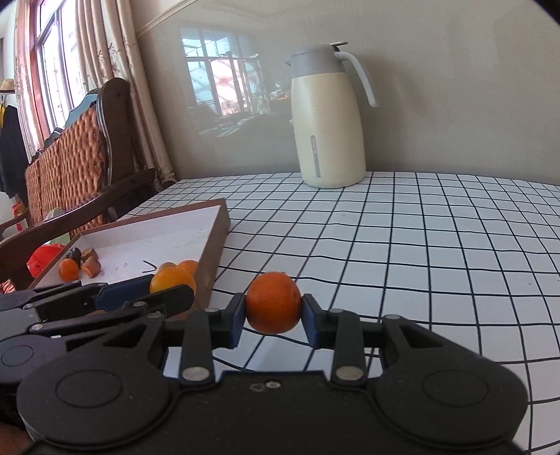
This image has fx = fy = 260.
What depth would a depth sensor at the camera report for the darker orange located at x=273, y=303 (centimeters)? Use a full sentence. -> The range from the camera to the darker orange located at x=273, y=303 is 12.2 cm.
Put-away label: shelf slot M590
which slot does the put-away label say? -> M590
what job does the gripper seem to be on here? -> It seems to be moving round orange fruit between the table and the open box.
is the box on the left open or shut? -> open at the top
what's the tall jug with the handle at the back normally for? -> keeping drinks hot and pouring them
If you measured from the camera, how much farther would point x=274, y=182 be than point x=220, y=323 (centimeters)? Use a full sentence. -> Along the depth axis, point x=274, y=182 lies beyond point x=220, y=323 by 45.9 cm.
